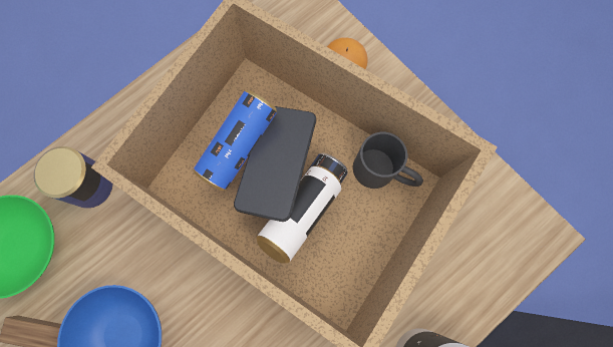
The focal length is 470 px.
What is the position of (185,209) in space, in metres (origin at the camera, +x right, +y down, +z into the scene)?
(-0.191, 0.056, 0.724)

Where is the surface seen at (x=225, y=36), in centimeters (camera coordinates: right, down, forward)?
(-11.7, -19.8, 65.7)

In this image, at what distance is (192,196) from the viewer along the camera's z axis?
0.729m

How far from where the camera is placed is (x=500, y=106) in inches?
59.78

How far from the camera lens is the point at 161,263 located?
2.326 feet

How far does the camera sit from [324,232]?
0.723 meters

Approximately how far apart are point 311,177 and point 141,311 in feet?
1.061

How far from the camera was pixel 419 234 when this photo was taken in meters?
0.620

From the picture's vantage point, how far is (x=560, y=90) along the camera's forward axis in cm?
153.4

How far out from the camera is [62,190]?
2.028 feet

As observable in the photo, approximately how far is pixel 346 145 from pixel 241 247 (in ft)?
0.754

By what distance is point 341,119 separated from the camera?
0.761 metres

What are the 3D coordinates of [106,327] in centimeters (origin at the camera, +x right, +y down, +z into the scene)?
(-29.6, 22.8, 68.3)

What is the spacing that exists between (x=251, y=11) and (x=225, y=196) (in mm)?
284

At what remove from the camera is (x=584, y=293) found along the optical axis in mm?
1405
